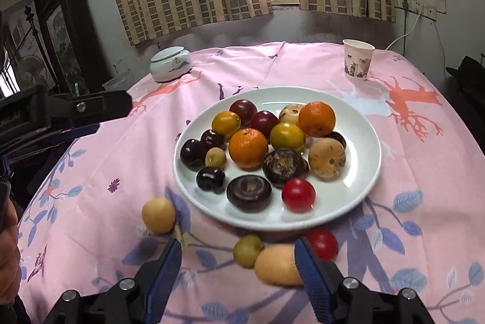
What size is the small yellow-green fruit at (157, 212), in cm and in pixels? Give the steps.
Real size ~ 3.9 cm
Edge pixels: (152, 199), (166, 233)
Apparent size = sqrt((166 - 152)**2 + (233 - 199)**2) = 37 px
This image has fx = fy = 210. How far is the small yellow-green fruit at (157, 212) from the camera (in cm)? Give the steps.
Depth = focal length * real size / apparent size = 210 * 3.9 / 37 = 22.1 cm
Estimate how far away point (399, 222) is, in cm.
17.3
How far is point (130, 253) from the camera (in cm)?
21.3
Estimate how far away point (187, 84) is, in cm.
49.2
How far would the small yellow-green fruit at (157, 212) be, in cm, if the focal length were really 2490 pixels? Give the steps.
Depth = focal length * real size / apparent size = 2490 * 3.9 / 37 = 262.5 cm
